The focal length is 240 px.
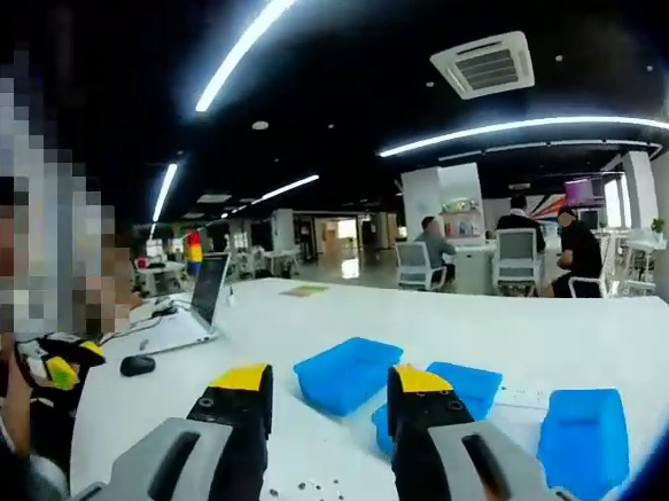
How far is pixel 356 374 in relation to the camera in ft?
1.350

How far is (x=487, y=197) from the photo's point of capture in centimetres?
441.7

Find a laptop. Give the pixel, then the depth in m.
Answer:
(192, 310), 0.819 m

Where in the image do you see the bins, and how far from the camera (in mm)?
(347, 373), 416 mm

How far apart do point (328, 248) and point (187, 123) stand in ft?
11.380

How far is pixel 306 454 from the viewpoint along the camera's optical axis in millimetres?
221

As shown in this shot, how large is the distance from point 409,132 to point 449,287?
2245 mm

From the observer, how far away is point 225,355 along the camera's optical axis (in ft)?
1.681

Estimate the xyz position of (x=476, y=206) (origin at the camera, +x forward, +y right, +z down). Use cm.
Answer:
(320.7, 216.2, -66.7)

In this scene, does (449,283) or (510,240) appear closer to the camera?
(510,240)

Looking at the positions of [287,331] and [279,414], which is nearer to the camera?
[279,414]

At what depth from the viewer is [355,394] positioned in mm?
313

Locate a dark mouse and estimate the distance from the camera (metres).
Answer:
(137, 365), 0.364 metres

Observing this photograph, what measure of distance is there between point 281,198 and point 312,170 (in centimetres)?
98.7

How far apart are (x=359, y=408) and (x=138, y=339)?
68.0 centimetres

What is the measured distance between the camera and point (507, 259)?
191.2 cm

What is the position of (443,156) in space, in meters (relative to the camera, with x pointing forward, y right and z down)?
(4.140, 2.120, -1.828)

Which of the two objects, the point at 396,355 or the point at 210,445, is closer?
the point at 210,445

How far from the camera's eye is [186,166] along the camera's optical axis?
3.518 m

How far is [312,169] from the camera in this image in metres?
4.453
